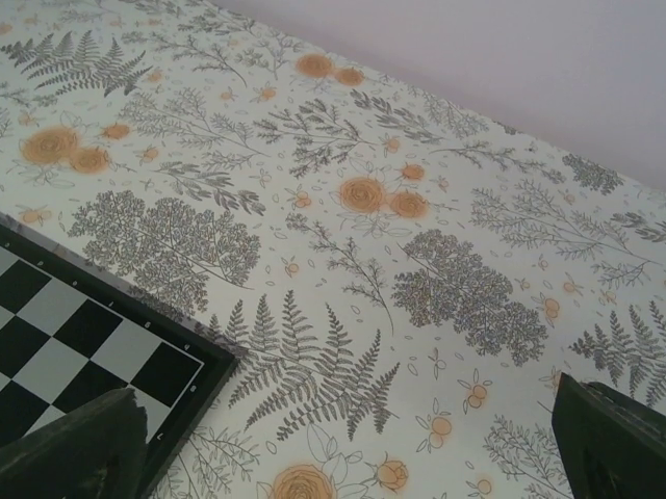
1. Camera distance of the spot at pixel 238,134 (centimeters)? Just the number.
42.2
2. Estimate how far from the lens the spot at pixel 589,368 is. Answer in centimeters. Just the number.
31.4
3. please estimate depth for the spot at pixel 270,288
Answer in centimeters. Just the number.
33.8
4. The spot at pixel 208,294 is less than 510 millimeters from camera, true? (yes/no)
Yes
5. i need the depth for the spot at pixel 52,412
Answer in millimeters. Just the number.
269
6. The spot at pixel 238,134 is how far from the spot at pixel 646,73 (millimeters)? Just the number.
350
